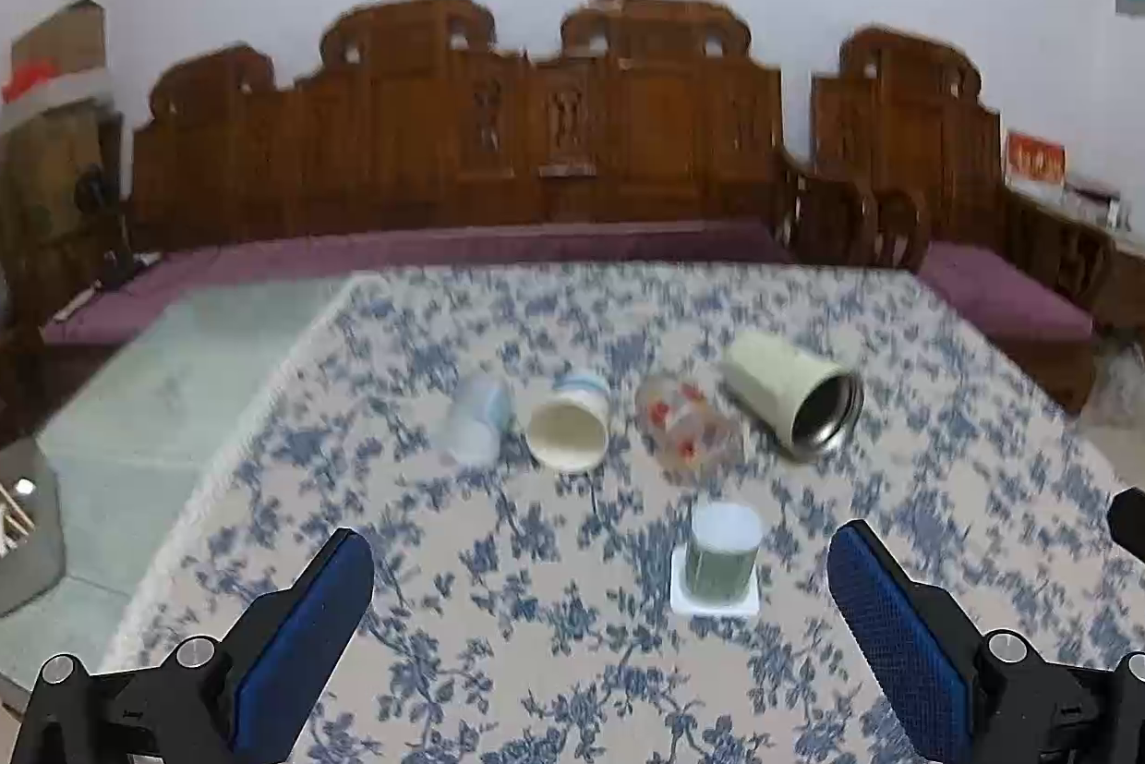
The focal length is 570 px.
**From the camera's view, does putting your hand on the left side of the pale blue-and-white paper cup @ (477, 421) and pushing move the pale blue-and-white paper cup @ (477, 421) toward the cream-sided steel-lined tumbler @ (794, 405)?**
Yes

**The arm must reach the pale blue-and-white paper cup @ (477, 421), starting from the cream-sided steel-lined tumbler @ (794, 405); which direction across the image is that, right or left?**
Left

